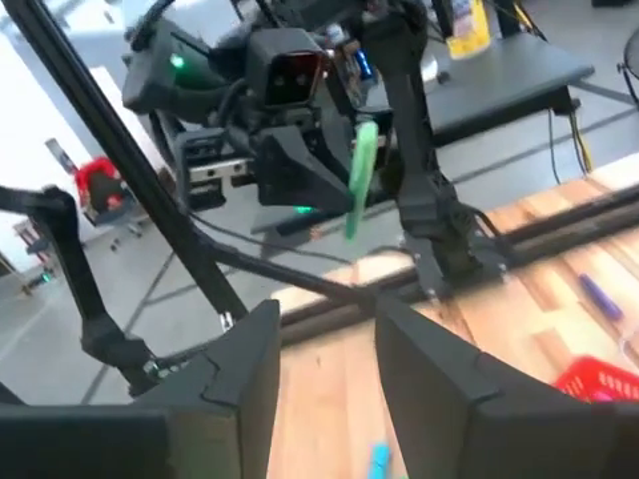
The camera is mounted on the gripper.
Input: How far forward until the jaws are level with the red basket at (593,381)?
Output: approx. 9.6in
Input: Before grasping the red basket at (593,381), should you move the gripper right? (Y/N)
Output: Y
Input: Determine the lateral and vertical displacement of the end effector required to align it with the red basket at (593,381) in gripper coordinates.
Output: 11.2in right; 8.4in down
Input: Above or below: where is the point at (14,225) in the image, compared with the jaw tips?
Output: above
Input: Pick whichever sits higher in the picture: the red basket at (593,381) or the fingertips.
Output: the fingertips
